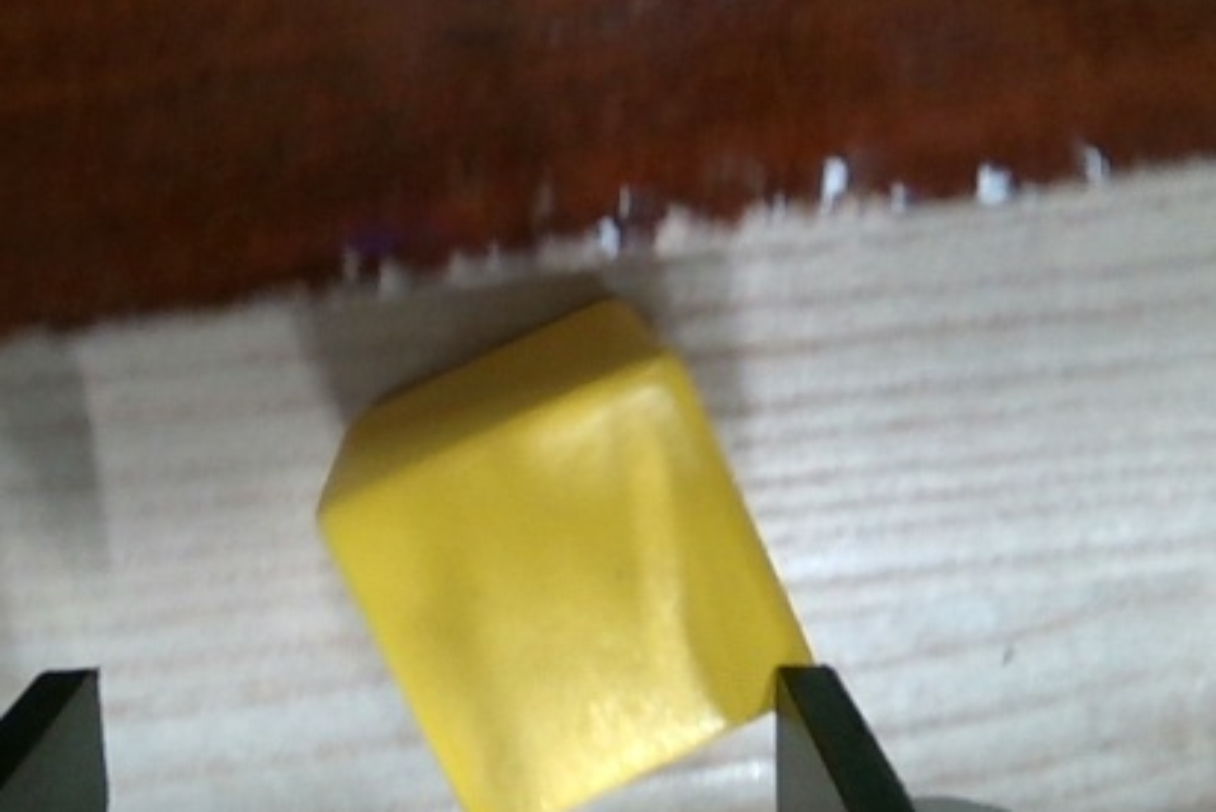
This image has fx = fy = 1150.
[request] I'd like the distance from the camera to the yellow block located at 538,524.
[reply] 14 centimeters.
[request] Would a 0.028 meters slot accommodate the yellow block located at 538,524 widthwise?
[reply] Nope.
